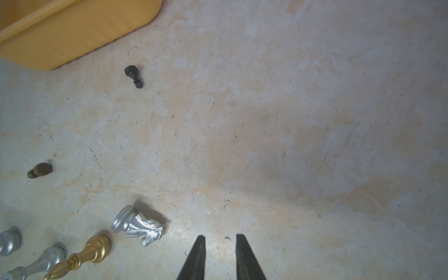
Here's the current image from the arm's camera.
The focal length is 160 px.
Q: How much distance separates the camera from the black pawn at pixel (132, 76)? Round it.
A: Roughly 0.19 metres.
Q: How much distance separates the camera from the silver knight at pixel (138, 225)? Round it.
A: Roughly 0.17 metres.
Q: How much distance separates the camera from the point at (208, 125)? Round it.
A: Roughly 0.18 metres.
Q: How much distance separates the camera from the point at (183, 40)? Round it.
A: Roughly 0.19 metres.
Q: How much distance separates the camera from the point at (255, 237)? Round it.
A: Roughly 0.17 metres.
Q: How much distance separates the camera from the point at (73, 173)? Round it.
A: Roughly 0.21 metres.
